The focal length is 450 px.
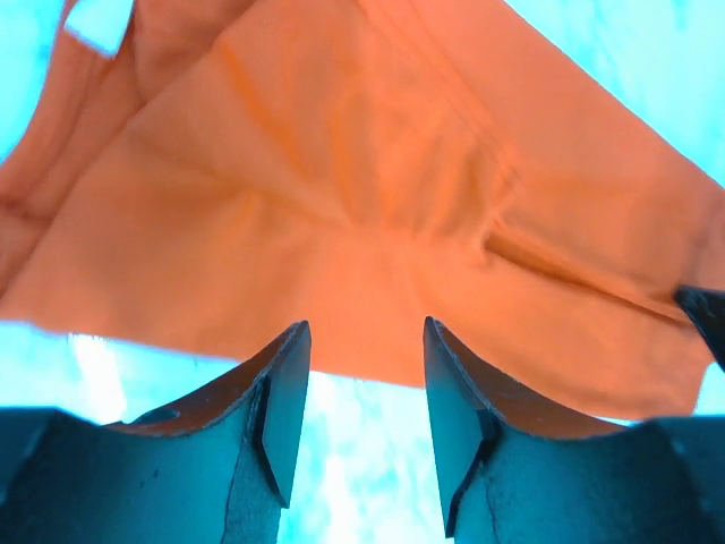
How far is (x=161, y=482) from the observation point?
0.170 feet

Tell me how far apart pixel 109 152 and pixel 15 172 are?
3.3 cm

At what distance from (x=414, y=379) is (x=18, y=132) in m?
0.233

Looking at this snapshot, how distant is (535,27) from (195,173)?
0.208 meters

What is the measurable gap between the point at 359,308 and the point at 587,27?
0.731ft

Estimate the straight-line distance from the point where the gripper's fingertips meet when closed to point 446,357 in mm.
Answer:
45

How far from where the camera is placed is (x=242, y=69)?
0.191 metres

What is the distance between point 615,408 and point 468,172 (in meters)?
0.286

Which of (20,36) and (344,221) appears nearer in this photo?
(20,36)

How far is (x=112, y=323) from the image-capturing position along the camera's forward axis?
196 millimetres

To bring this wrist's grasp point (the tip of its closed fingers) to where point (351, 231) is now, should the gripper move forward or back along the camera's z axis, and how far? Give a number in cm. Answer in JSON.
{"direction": "forward", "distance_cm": 8.8}

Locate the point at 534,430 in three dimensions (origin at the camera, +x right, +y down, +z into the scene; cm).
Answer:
(2.4, 2.3, 6.4)

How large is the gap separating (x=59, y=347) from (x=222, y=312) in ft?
0.226

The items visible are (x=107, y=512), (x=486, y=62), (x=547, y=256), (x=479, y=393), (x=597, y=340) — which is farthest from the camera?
(x=597, y=340)

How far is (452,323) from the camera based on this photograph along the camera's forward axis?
28.6 cm

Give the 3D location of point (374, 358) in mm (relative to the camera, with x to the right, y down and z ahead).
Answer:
(3, 51, 266)

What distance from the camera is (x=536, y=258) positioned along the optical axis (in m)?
0.304

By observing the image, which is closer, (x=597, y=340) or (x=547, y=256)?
(x=547, y=256)

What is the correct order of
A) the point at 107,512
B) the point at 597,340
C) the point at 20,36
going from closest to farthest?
the point at 107,512 → the point at 20,36 → the point at 597,340

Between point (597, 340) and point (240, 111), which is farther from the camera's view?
point (597, 340)

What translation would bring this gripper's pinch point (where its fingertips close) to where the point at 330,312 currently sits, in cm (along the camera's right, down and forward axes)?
(-2.0, 0.2, 9.4)

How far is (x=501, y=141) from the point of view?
26.5 centimetres

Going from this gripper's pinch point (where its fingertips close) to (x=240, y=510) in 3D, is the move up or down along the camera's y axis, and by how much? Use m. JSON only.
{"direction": "down", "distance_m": 0.020}

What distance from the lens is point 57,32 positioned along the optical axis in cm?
16.1

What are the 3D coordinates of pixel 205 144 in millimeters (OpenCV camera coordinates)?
(-71, -57, 193)

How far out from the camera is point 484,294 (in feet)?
0.960

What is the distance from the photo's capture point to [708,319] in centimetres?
36.4
